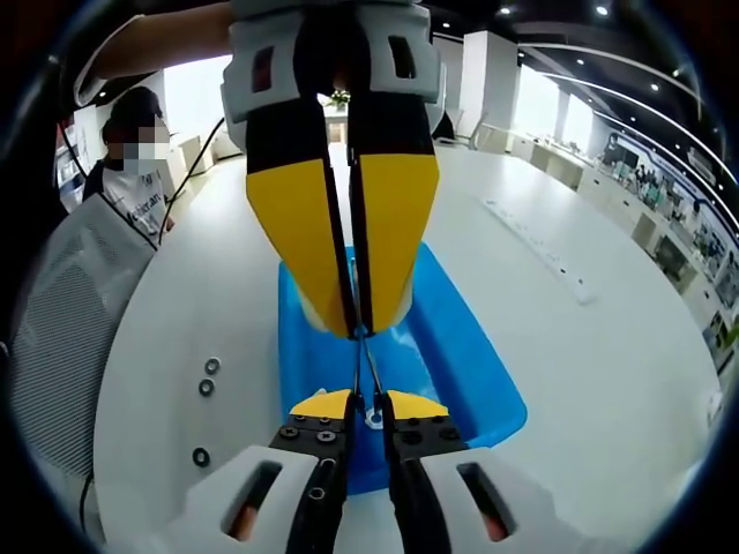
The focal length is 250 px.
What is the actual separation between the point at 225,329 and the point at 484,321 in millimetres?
240

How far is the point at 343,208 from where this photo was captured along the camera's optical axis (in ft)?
1.18

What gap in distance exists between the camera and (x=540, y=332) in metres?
0.20

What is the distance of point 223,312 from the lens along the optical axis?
0.21 metres

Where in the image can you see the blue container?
[462, 381]

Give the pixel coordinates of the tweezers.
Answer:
(360, 369)

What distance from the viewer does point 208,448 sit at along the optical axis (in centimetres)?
11.3

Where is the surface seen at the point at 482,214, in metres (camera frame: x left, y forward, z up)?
(-0.187, 0.372, 0.115)

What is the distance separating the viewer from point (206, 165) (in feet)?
10.28

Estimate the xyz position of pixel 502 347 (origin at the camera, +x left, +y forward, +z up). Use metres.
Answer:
(-0.116, 0.188, -0.058)

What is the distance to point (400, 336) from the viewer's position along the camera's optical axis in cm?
19.5

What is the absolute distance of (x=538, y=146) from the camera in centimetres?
205.7

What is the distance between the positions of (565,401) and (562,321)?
0.321ft

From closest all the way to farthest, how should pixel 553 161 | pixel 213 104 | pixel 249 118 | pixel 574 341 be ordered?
pixel 249 118 → pixel 574 341 → pixel 553 161 → pixel 213 104

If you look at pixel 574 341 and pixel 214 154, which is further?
pixel 214 154

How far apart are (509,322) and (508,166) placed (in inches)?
29.08

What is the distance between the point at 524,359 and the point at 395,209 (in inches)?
7.72

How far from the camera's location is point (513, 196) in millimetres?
457

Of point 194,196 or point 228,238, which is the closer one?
point 228,238
